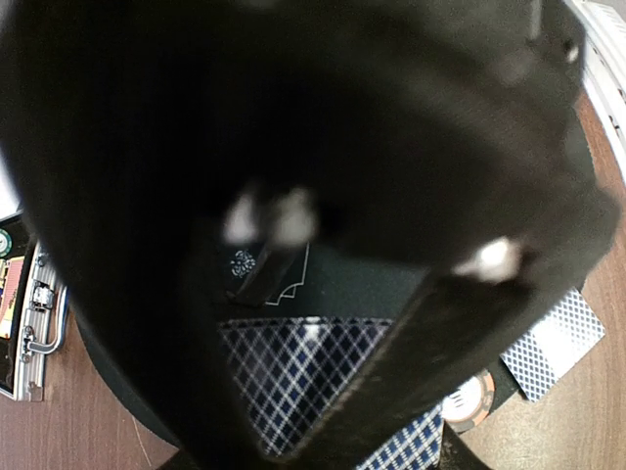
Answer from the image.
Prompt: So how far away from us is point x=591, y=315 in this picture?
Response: Around 14.3 centimeters.

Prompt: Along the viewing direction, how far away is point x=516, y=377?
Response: Roughly 14.5 centimeters from the viewpoint.

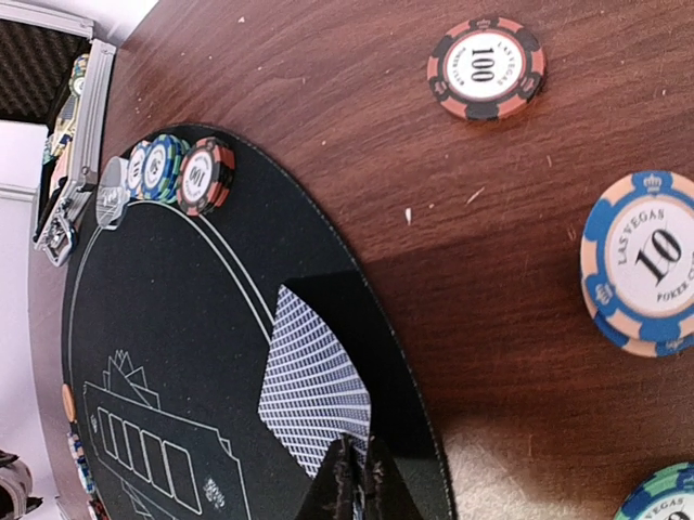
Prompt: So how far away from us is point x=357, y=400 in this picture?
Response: Around 11.7 centimeters.

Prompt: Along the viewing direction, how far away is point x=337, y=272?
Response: Roughly 13.3 centimeters from the viewpoint.

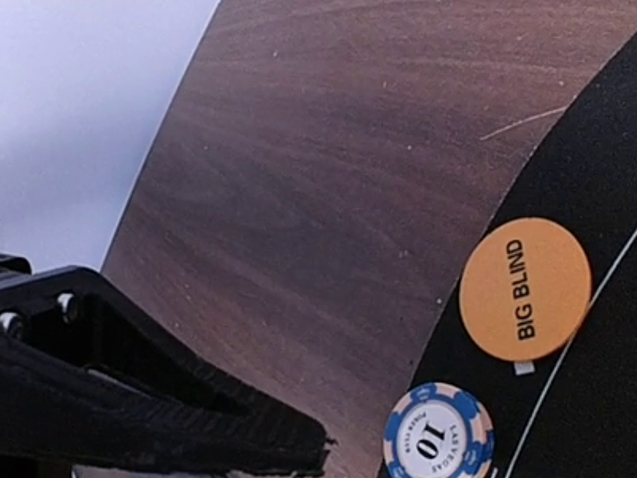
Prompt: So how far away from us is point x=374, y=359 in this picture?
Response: Around 21.4 centimeters.

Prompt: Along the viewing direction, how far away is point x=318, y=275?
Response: Roughly 25.4 centimeters from the viewpoint.

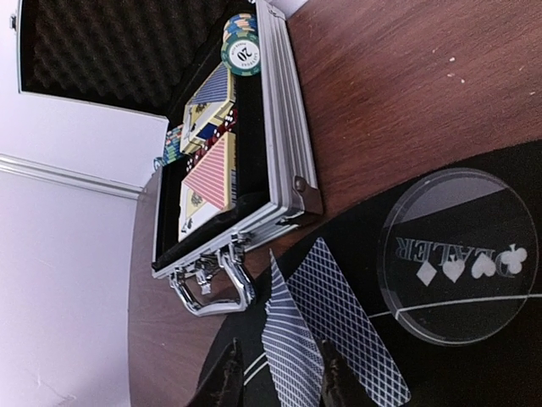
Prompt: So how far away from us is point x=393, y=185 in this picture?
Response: Around 11.8 centimeters.

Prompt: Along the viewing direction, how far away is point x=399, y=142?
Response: Roughly 11.9 centimeters from the viewpoint.

